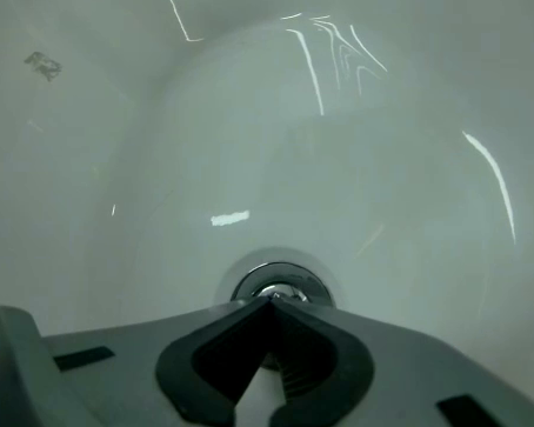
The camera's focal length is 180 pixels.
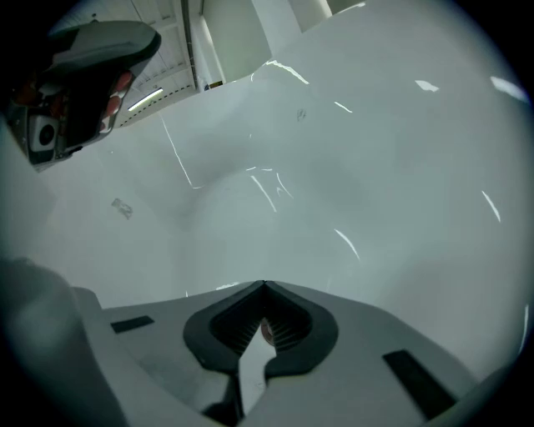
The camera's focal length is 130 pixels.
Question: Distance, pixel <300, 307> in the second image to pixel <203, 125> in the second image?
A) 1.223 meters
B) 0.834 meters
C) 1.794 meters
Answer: B

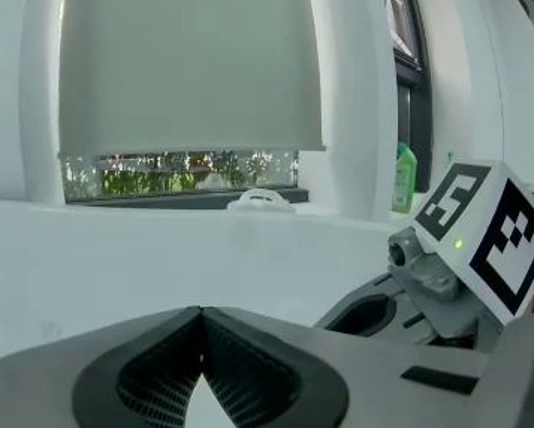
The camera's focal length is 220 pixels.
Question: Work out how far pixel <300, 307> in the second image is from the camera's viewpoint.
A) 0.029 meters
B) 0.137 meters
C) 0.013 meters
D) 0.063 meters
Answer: D

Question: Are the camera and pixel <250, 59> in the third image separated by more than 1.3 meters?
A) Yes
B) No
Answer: B

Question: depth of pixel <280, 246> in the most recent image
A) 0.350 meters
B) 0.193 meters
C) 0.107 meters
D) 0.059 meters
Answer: A

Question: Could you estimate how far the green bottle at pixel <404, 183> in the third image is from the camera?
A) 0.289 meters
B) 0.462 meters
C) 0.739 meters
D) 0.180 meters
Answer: C

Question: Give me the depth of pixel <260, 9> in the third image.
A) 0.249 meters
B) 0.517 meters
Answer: B

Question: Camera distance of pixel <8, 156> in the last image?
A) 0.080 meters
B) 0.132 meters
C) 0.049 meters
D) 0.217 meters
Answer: D

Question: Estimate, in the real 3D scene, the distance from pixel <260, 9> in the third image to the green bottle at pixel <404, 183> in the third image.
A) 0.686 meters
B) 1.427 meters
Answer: A

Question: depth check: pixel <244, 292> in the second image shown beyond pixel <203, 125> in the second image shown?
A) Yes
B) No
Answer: B

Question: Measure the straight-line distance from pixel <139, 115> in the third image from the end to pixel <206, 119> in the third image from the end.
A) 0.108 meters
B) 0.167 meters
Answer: B

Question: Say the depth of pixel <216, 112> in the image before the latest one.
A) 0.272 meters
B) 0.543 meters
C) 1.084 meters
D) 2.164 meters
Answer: B

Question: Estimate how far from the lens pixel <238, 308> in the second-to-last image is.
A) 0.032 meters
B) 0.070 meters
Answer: B

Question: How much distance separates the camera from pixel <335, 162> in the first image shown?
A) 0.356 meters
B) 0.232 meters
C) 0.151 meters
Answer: B

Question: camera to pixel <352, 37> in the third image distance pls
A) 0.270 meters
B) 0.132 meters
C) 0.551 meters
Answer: C

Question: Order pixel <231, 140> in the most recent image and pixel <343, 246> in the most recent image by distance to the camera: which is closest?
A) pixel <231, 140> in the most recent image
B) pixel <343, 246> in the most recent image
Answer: B

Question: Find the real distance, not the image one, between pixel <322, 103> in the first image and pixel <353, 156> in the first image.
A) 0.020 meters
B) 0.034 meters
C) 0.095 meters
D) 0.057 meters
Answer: C

